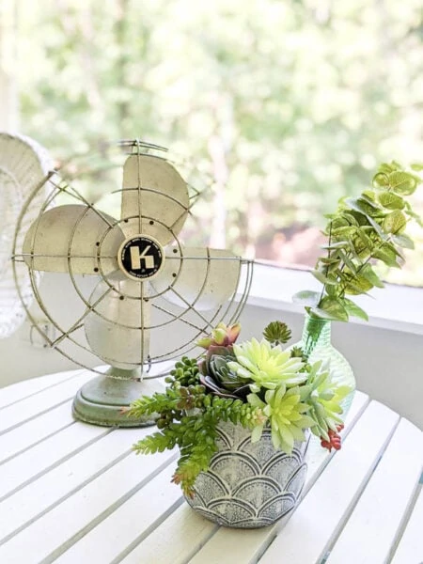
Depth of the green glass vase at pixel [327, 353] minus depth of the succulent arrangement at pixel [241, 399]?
around 0.21 m
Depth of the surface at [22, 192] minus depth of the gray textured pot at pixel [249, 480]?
around 0.60 m
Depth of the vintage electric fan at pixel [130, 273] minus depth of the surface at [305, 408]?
around 0.20 m
